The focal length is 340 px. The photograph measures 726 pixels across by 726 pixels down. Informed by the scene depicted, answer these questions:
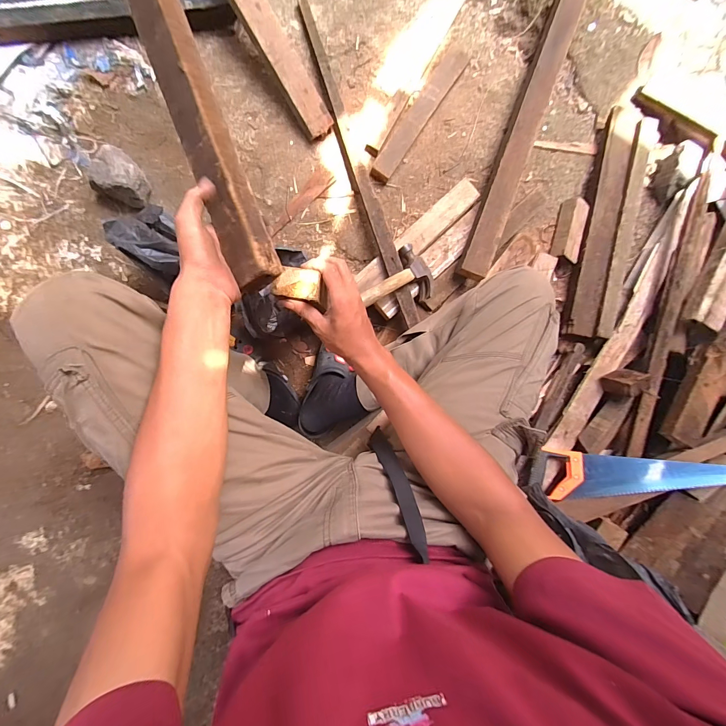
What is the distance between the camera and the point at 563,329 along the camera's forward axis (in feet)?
2.831

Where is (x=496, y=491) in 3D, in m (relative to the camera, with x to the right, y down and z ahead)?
(0.143, 0.138, 0.366)

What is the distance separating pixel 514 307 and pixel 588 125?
0.728 m

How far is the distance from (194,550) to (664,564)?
97.8 cm

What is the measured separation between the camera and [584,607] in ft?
0.846

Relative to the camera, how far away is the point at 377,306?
2.550 ft

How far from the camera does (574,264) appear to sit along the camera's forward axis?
0.839 meters

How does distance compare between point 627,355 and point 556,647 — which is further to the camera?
point 627,355

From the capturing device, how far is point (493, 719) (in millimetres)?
192

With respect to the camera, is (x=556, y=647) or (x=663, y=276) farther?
(x=663, y=276)

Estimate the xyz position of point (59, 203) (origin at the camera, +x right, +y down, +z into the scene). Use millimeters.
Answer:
(-643, -339, 724)

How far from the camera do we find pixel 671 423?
75.0 cm

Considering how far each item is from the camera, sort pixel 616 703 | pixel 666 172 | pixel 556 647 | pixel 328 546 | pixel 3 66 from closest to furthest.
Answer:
pixel 616 703, pixel 556 647, pixel 328 546, pixel 3 66, pixel 666 172

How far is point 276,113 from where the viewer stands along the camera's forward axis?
764 millimetres

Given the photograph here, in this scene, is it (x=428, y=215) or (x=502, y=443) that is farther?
(x=428, y=215)

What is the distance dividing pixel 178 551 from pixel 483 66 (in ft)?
3.645

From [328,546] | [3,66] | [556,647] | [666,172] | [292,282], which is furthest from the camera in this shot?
[666,172]

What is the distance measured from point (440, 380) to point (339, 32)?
2.772 feet

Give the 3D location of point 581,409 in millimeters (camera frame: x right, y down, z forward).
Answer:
(531, 113, 830)

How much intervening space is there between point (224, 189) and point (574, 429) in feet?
2.885

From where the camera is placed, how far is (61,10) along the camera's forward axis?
67.5 centimetres

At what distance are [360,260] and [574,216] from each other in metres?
0.530

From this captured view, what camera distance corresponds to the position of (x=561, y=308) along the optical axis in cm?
86.0
